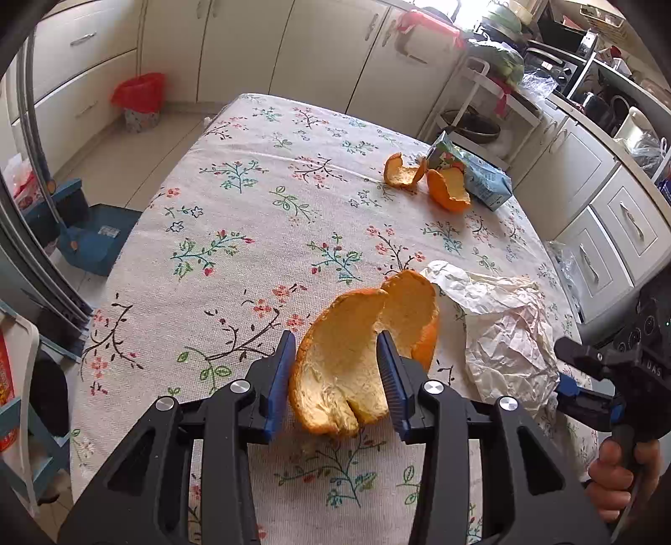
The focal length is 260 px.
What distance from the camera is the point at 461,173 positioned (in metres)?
0.282

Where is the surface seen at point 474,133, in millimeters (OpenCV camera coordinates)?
(562, -556, 809)

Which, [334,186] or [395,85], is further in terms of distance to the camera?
[395,85]

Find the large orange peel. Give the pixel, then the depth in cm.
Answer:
(360,356), 12.0 cm

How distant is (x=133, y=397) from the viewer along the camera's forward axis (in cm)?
8.6

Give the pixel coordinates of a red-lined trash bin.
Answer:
(140, 100)

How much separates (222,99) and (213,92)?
62 millimetres

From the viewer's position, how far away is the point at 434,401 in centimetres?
6.9

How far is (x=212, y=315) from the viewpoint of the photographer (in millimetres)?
126

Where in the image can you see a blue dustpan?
[90, 247]

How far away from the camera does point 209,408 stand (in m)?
0.063

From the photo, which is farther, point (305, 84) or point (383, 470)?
point (305, 84)

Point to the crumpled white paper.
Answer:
(508,335)

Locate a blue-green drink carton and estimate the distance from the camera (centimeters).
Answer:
(469, 176), 28.2 centimeters

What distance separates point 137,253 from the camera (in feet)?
0.418

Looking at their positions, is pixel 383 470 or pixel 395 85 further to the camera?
pixel 395 85

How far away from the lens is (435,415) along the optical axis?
6.5 centimetres

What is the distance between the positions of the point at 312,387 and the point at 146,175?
99.0 cm

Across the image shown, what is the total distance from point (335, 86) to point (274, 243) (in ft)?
3.619

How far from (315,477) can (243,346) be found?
0.250 ft

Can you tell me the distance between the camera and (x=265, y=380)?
8.2cm

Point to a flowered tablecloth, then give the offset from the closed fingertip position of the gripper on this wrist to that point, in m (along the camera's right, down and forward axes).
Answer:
(251, 201), offset (-0.061, -0.088, 0.050)

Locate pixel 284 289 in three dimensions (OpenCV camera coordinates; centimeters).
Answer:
(-2.9, 0.9, 15.1)
